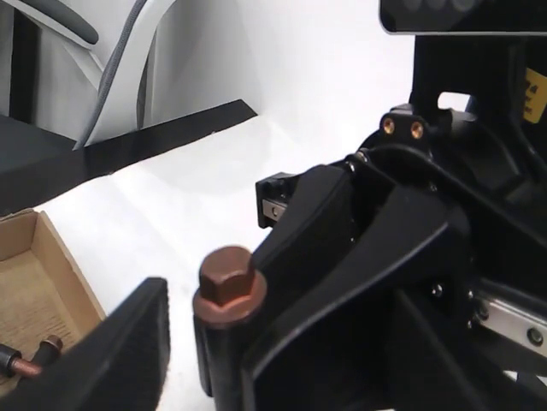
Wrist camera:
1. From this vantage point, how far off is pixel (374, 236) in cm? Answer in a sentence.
From the lens, pixel (374, 236) is about 12.0 centimetres away.
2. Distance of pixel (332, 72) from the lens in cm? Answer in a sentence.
Seen from the camera, pixel (332, 72) lies at a depth of 53.6 centimetres.
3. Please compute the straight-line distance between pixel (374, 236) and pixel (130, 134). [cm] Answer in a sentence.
The distance separating pixel (374, 236) and pixel (130, 134) is roughly 41.2 centimetres.
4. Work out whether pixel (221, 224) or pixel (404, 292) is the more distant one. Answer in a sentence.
Given pixel (221, 224) and pixel (404, 292), the farther one from the lens is pixel (221, 224).
